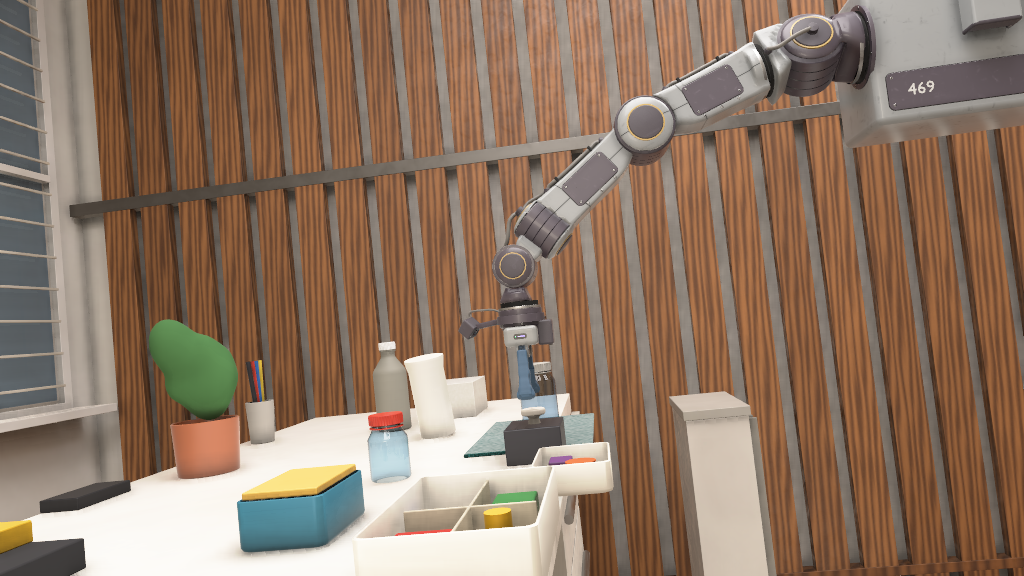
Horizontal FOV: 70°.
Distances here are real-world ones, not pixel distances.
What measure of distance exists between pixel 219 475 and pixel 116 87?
1746mm

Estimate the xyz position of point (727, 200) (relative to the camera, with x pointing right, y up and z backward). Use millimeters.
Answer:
(639, 259, -2178)

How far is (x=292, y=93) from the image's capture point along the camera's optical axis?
2.350 metres

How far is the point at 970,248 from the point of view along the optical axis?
6.869ft

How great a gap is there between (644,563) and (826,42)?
162.0cm

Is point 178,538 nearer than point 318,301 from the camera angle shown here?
Yes

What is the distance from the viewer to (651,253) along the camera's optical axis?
2.197m

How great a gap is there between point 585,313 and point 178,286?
1323 millimetres

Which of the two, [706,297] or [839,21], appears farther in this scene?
[706,297]

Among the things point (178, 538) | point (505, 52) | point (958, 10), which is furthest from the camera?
point (505, 52)

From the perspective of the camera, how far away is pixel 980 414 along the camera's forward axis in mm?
2121

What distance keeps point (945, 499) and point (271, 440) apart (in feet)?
6.141

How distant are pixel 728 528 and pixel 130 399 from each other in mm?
1870

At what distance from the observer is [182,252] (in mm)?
2370

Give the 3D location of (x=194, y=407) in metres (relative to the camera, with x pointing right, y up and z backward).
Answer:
(-0.536, -0.202, -1.241)

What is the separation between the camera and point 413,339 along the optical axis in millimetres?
2270

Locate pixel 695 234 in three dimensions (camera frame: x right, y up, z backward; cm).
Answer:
(54.5, 15.9, -218.4)

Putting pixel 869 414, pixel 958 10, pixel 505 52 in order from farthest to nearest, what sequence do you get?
pixel 505 52, pixel 869 414, pixel 958 10

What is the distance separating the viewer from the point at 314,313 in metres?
2.310

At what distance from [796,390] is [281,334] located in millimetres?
1572

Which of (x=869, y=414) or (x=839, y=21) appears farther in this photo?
(x=869, y=414)

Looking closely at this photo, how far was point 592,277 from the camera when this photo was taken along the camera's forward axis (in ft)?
7.436

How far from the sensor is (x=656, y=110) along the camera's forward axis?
3.415 ft
